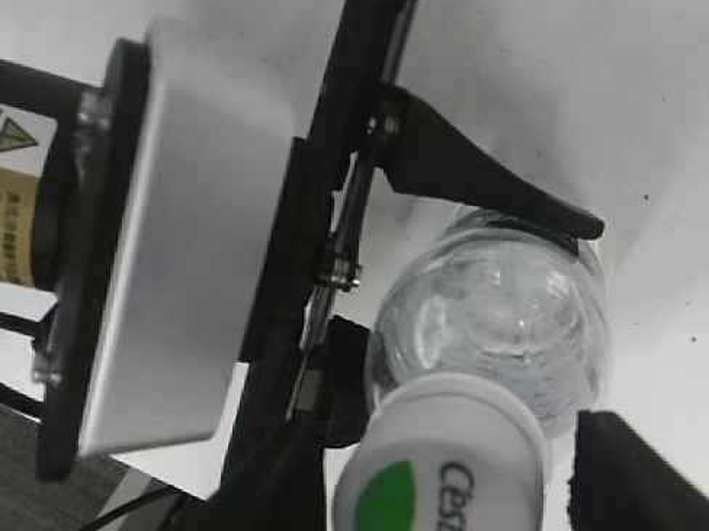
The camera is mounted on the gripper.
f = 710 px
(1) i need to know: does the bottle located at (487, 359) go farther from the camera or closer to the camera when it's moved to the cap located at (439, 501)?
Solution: closer
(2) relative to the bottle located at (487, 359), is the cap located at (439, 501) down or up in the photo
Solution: down
